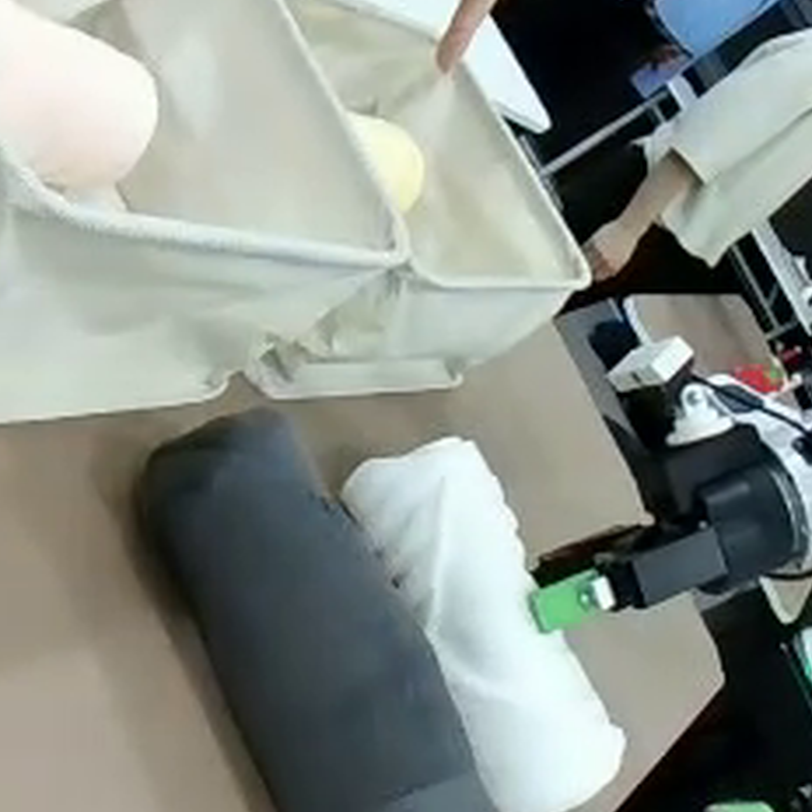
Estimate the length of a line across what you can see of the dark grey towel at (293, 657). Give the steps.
Real span ~ 8.3 cm
Edges: (224, 690), (405, 606)
Span in pixels = sqrt((405 - 224)**2 + (690 - 606)**2) = 200 px
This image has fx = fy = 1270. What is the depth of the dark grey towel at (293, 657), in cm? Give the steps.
Distance = focal length * real span / span in pixels = 1270 * 8.3 / 200 = 52.7 cm
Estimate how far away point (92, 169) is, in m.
0.59
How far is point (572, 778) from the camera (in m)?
0.65
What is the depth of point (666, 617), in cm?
106.4
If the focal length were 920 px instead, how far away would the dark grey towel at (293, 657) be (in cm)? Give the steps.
Distance = focal length * real span / span in pixels = 920 * 8.3 / 200 = 38.2 cm
